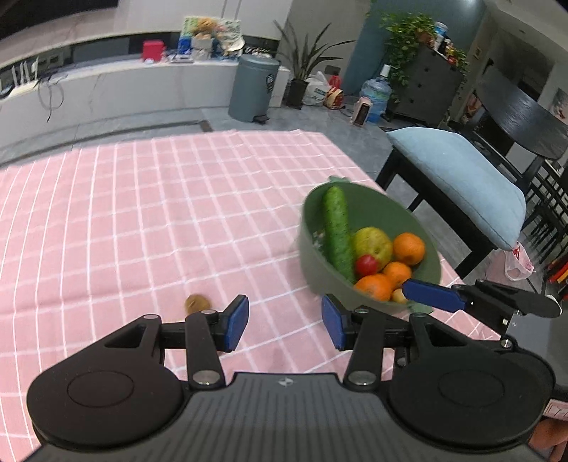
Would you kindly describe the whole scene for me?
A black gripper with blue-tipped fingers reaches over a table covered with a pink and white checked cloth. A green bowl of fruit and vegetables sits on the right, and a small brownish round item lies near the gripper. Behind the table are a chair, a potted plant, a bin and a light-coloured ledge with various items.
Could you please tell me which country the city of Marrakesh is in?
Marrakesh is in Morocco.
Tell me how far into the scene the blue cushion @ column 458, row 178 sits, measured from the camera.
51.3 centimetres
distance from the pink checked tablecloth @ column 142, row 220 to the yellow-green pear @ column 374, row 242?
30.2 centimetres
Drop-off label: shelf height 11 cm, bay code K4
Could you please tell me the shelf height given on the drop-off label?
11 cm
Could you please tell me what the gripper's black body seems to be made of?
Hard black plastic
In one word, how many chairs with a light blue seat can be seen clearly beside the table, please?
One
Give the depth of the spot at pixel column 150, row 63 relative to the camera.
113.3 centimetres
